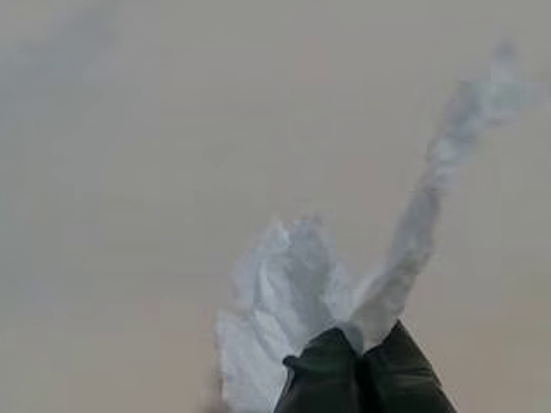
The spot at (x=350, y=376) or the spot at (x=253, y=332): which one is nearer the camera? Answer: Closer: the spot at (x=350, y=376)
Work out how far the spot at (x=441, y=406) is from the crumpled white tissue located at (x=290, y=293). Answer: Approximately 41 mm.
whether the crumpled white tissue located at (x=290, y=293) is farther from the viewer than the spot at (x=438, y=410)
Answer yes or no. Answer: yes
What depth does the camera see the spot at (x=331, y=400) at? Answer: 74 mm from the camera.
Checking: how far is the spot at (x=343, y=317) from my camera right now? Answer: It's roughly 96 mm from the lens.
what depth is the spot at (x=441, y=406) at Answer: I'd say 74 mm.
